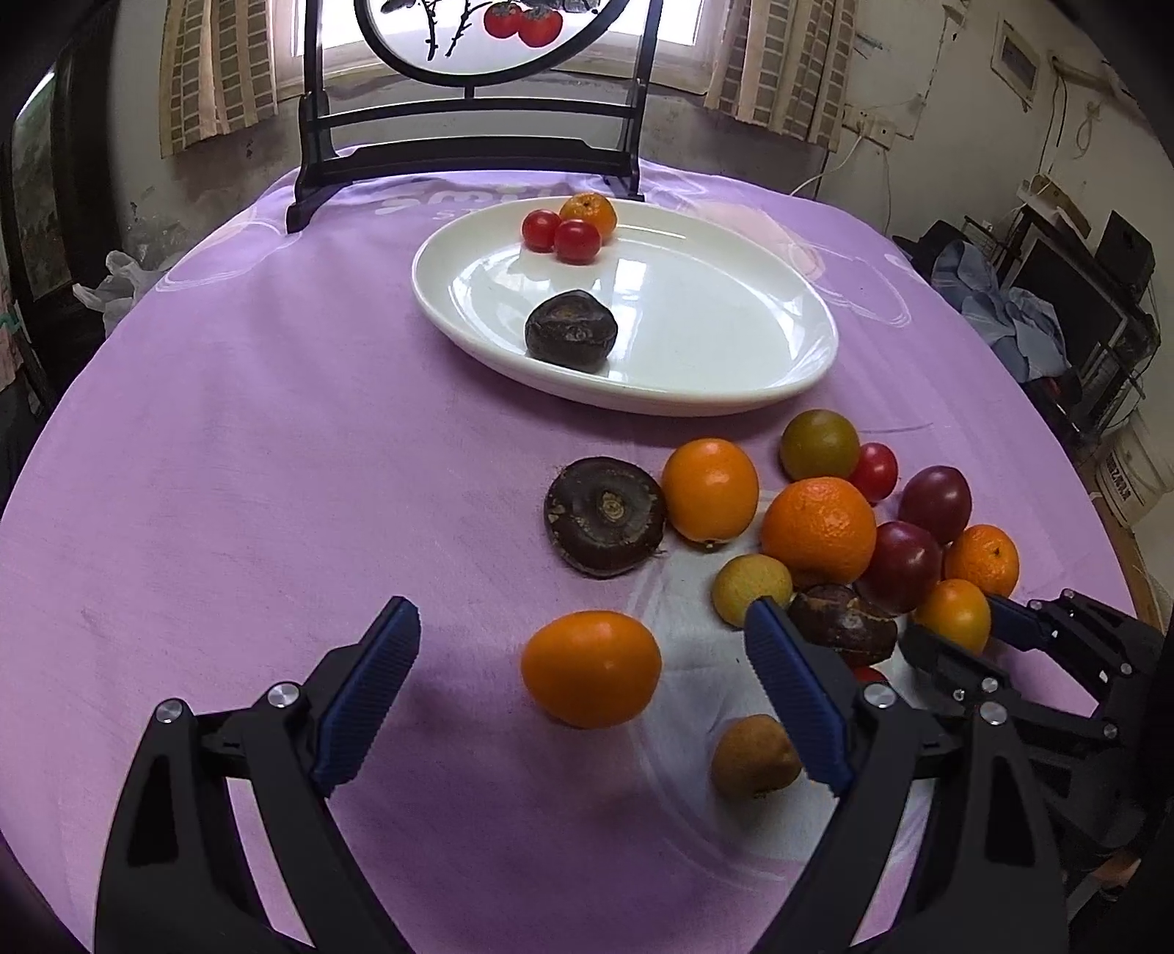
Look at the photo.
the white plate vs the yellow-green fruit at 748,577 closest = the yellow-green fruit
the red cherry tomato at 577,240 z-depth = 10.8 in
the dark fruit at 605,511 span across = 1.7 in
range to the dark fruit at 605,511 = 6.1 in
